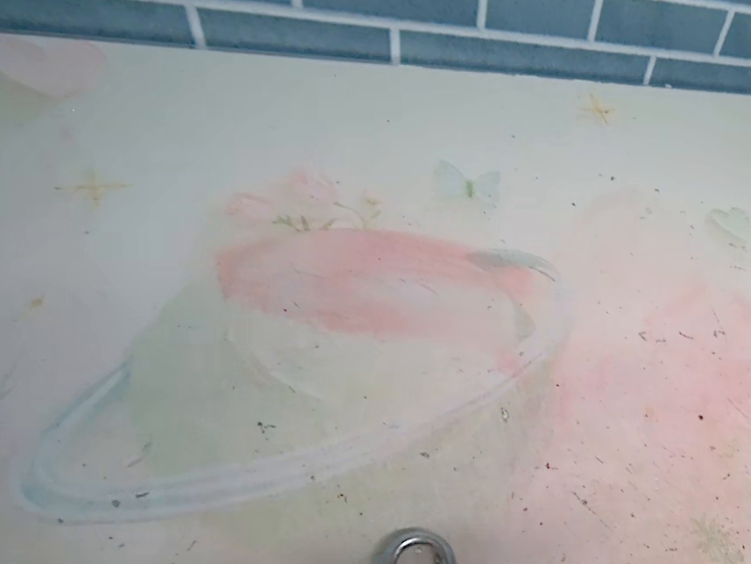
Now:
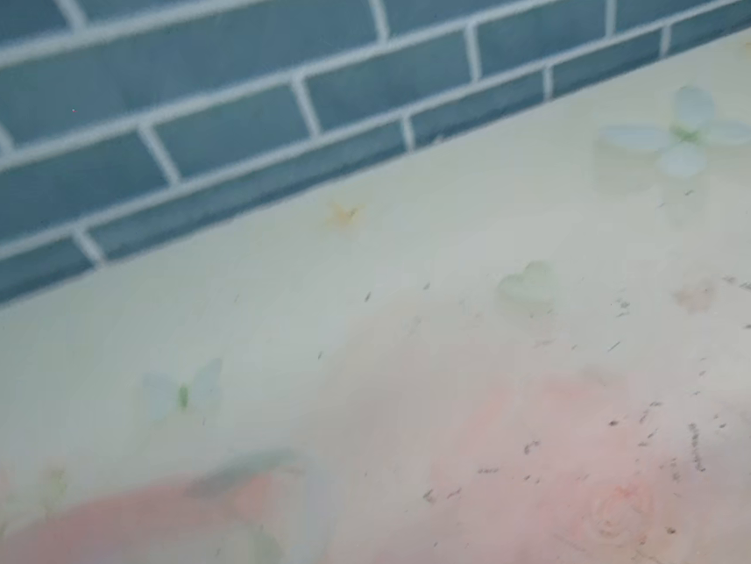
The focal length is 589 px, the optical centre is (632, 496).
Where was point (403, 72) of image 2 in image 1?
[672, 23]
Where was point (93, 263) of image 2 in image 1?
[391, 59]
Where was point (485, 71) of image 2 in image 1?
[723, 50]
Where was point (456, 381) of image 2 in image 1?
[670, 266]
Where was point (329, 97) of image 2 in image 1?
[612, 16]
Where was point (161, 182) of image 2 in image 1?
[471, 21]
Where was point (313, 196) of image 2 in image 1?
[577, 86]
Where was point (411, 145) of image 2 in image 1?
[647, 80]
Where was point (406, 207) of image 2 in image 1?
[646, 125]
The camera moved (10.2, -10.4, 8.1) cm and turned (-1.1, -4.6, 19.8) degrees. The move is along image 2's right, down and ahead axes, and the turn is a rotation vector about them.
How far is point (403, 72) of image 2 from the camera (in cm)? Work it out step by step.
In image 1: (672, 23)
Lens distortion: small, but non-square pixels can throw off triangulation
Estimated depth ≈ 41.1 cm
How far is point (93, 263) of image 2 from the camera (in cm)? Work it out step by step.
In image 1: (391, 59)
Lens distortion: small, but non-square pixels can throw off triangulation
Estimated depth ≈ 37.7 cm
